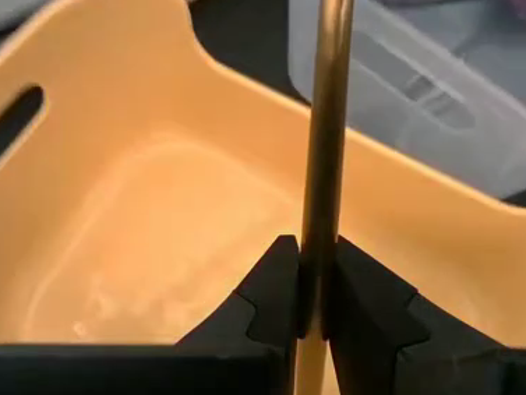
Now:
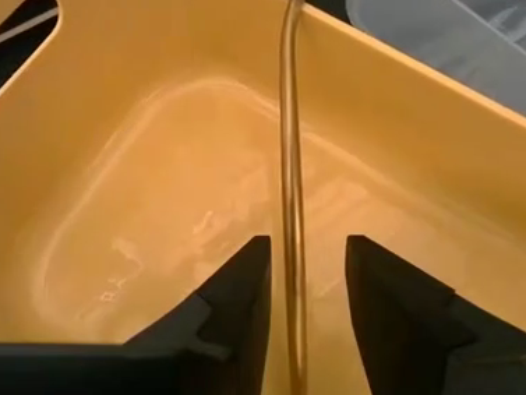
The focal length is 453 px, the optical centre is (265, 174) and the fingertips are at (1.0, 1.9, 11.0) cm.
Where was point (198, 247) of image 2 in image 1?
[167, 289]
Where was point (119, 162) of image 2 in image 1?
[97, 217]
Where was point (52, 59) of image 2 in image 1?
[41, 137]
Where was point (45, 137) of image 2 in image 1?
[32, 200]
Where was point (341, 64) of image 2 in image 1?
[284, 128]
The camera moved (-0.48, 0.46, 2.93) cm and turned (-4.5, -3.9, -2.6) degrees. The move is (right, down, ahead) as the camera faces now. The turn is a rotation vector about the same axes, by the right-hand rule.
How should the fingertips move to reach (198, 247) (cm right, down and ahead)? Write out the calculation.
Match in image 1: (167, 289)
Lens distortion: small
Without the rotation = (167, 289) rotated by (4.5, 3.9, 2.6) degrees = (196, 247)
Disparity in x = 196 − 198 = -2 px, too small to triangulate
Estimated depth ≈ 15.8 cm
Right of the camera = (x − centre x) × depth ÷ focal length = (198 − 265) × 15.8 ÷ 453 = -2.3 cm
Down from the camera = (y − centre y) × depth ÷ focal length = (247 − 174) × 15.8 ÷ 453 = 2.5 cm
Offset = (right, down, depth) − fingertips = (-2.3, 2.5, 15.8) − (1.0, 1.9, 11.0) = (-3.3, 0.6, 4.8) cm
Would the fingertips close on that exact spot? no
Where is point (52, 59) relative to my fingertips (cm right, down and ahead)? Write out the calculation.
Match in image 1: (41, 137)
Lens distortion: small
Without the rotation = (41, 137) rotated by (4.5, 3.9, 2.6) degrees = (79, 93)
Disparity in y = 93 − 59 = 34 px
Pixels from centre = 93 − 174 = -81 px
Depth = (focal length × move down − pixels from centre × move ahead) ÷ disparity = (453 × 0.46 − (-81) × 2.93) ÷ 34 = (208.38 − (-237.33)) ÷ 34 = 445.71 ÷ 34 = 13.1 cm
Right of the camera = (x − centre x) × depth ÷ focal length = (52 − 265) × 13.1 ÷ 453 = -6.2 cm
Down from the camera = (y − centre y) × depth ÷ focal length = (59 − 174) × 13.1 ÷ 453 = -3.3 cm
Offset = (right, down, depth) − fingertips = (-6.2, -3.3, 13.1) − (1.0, 1.9, 11.0) = (-7.2, -5.2, 2.1) cm
Would the fingertips close on that exact spot? no
